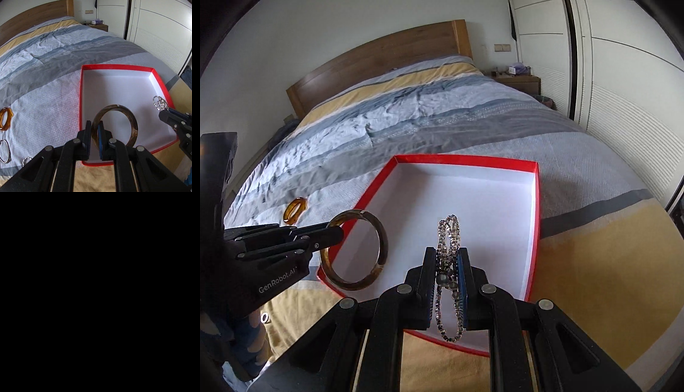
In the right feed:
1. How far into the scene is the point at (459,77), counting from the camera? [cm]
Depth: 91.3 cm.
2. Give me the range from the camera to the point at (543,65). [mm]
Close to 1031 mm.
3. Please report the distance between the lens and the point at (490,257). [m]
The camera is 0.179 m from the point at (490,257).
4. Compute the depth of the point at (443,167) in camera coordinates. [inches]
I'd say 10.1 in.
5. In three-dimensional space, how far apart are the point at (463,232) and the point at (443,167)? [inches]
My estimate is 3.9 in.
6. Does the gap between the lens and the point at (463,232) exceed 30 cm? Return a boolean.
False
